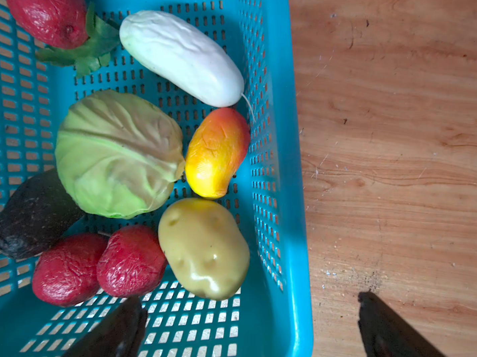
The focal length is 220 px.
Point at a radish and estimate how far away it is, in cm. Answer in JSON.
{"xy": [162, 42], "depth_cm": 18.8}
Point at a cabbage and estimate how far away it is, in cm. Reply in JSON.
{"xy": [118, 150], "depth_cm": 15.8}
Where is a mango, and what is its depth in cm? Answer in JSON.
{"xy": [218, 146], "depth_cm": 19.3}
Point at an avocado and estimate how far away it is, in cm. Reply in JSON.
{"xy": [40, 213], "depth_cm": 18.1}
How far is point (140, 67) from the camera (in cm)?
24.2
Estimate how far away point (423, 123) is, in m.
0.236
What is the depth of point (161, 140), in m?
0.176
